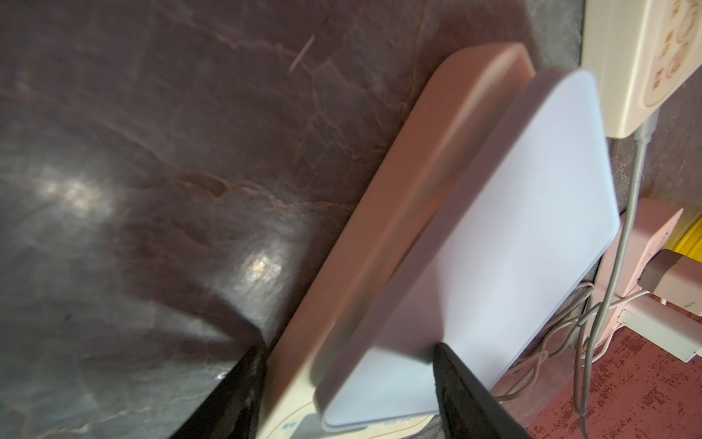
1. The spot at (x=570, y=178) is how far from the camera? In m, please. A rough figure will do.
0.08 m
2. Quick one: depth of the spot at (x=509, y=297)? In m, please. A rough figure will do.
0.10 m
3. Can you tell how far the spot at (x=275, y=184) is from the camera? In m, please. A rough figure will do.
0.07 m
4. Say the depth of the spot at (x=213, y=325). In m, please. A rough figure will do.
0.08 m
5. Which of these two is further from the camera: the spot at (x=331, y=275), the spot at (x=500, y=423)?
The spot at (x=331, y=275)
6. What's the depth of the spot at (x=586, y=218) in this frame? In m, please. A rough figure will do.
0.10 m
